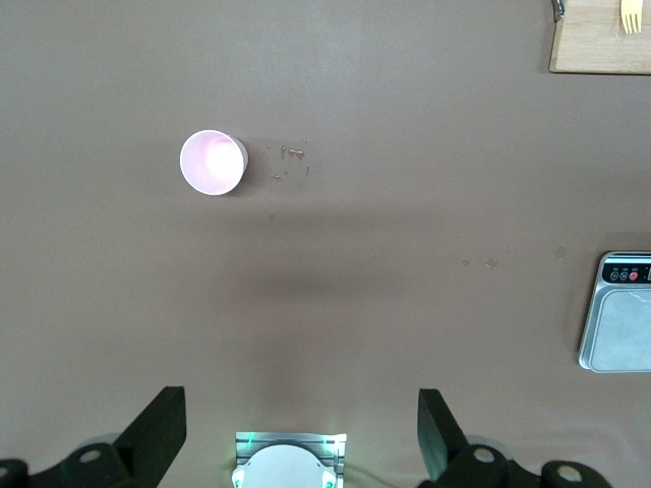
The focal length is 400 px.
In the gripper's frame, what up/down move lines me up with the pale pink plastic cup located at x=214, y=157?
up by 153 millimeters

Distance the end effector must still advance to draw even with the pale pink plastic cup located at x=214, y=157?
386 millimeters

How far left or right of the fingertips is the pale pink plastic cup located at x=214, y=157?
left by 146 millimeters

